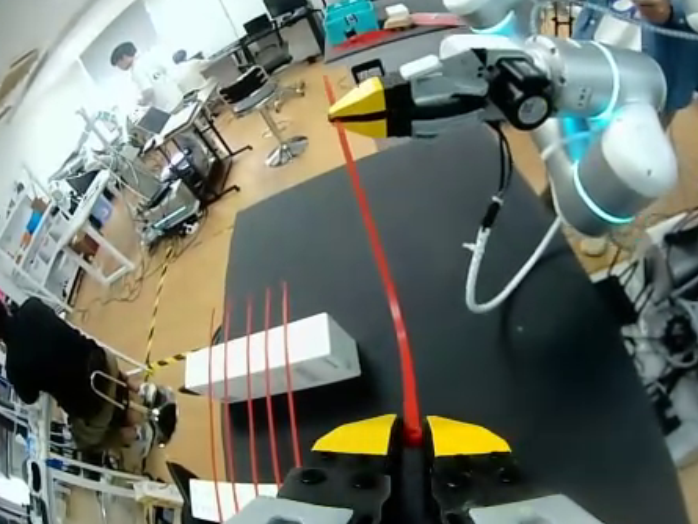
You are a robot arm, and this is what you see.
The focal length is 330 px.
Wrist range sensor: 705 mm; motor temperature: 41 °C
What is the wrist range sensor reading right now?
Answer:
705 mm
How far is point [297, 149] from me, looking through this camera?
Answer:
256cm
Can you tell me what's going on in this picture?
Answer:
In a busy lab, a gripper in the foreground and a robot arm across a dark table hold a red strip stretched between them, while more red strips lie over white supports and people are around the room.
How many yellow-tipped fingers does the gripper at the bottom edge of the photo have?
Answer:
It has two yellow-tipped fingers.
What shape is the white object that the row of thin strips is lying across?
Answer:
It is a long rectangular box.
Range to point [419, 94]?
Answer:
24cm
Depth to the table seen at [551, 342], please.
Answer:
40cm
